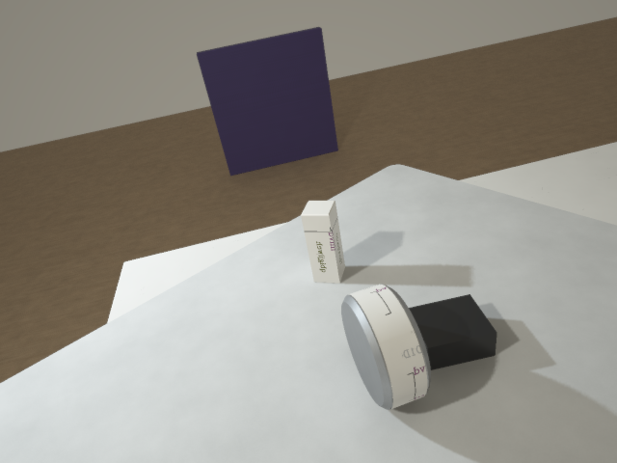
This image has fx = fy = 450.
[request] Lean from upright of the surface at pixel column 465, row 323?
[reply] 90 degrees.
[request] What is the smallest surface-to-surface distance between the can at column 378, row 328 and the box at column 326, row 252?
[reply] 0.089 metres.
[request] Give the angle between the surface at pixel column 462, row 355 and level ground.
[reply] 90 degrees.
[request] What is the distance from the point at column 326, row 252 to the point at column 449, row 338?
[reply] 0.148 metres.
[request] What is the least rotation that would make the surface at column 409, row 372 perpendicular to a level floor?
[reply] 18 degrees.
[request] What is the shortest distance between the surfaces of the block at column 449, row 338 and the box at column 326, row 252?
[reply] 0.095 metres.
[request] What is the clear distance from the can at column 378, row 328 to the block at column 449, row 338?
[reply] 0.017 metres.
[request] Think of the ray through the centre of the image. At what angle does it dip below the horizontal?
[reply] 32 degrees.
